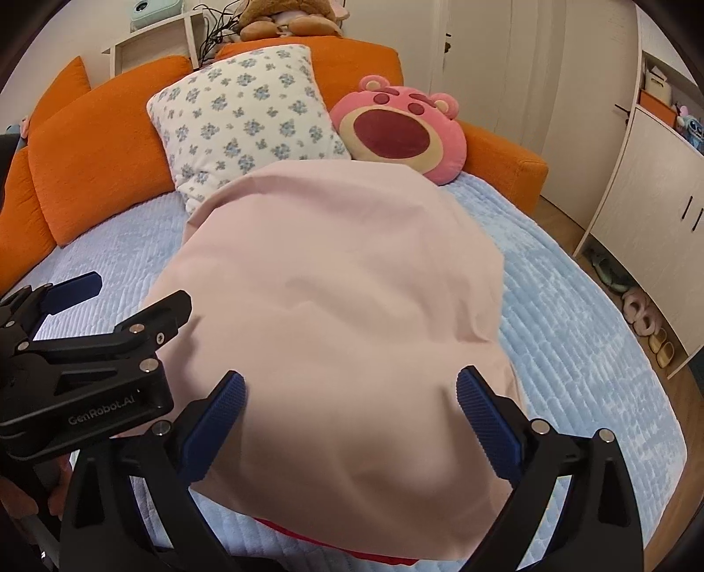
From the camera's point of view, is pixel x=227, y=399 more than 0.2 m away? (Y/N) N
From the camera's point of view, is pixel x=224, y=298 more than 0.07 m away? (Y/N) Y
From the camera's point of view, is pixel x=133, y=259 more than 0.2 m away? (Y/N) Y
From the camera's point of view, is pixel x=463, y=168 more than 1.1 m away? (Y/N) N
